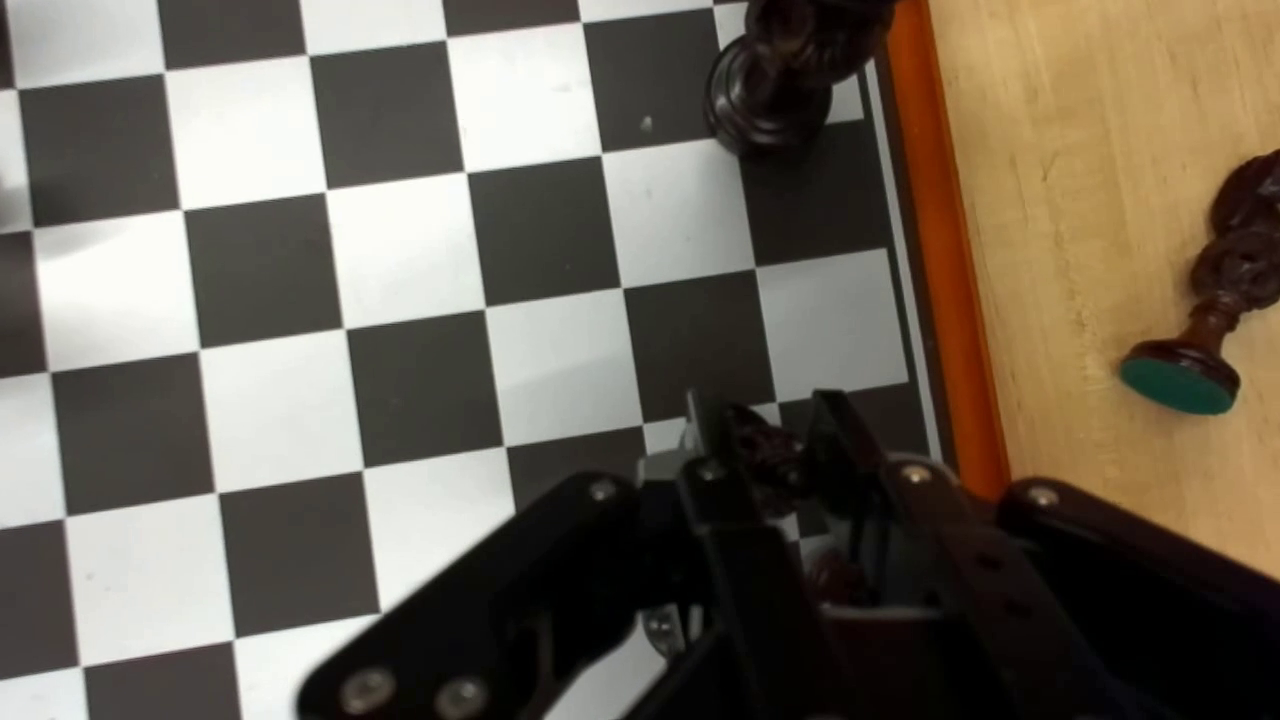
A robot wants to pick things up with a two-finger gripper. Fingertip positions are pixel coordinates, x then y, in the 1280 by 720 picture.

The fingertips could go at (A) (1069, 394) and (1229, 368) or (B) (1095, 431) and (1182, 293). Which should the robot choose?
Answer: B

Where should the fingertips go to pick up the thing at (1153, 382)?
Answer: [[1125, 416], [1185, 332]]

